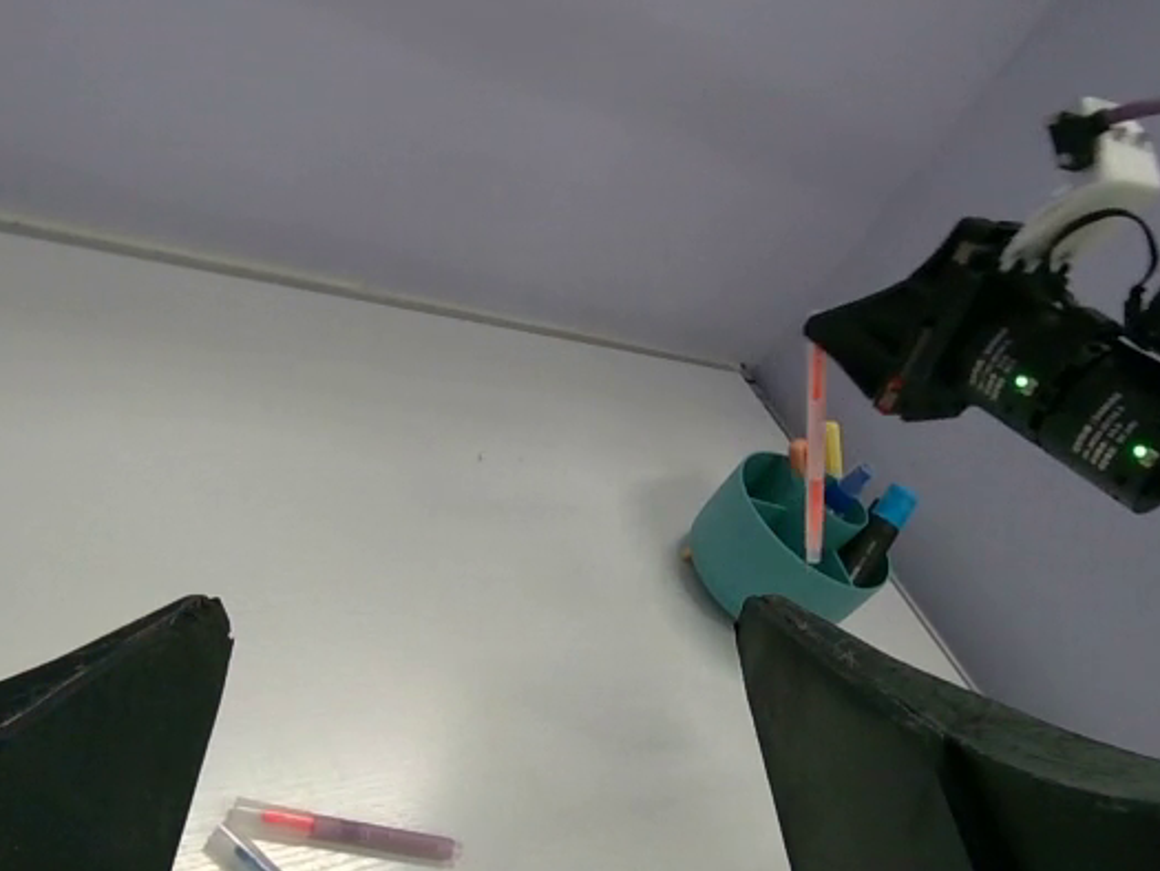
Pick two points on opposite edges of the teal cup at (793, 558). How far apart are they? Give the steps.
True size ≈ 13.9 cm
Endpoints: (720, 485), (848, 613)
Apparent size = √((848 - 720)² + (613 - 485)²) = 181 px
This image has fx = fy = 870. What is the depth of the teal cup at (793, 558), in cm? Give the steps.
Depth = focal length · true size / apparent size = 870 · 13.9 / 181 = 66.8 cm
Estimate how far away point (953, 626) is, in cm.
90.0
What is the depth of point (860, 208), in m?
0.973
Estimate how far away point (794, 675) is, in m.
0.123
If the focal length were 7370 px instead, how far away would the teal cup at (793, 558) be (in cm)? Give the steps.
Depth = focal length · true size / apparent size = 7370 · 13.9 / 181 = 566.0 cm
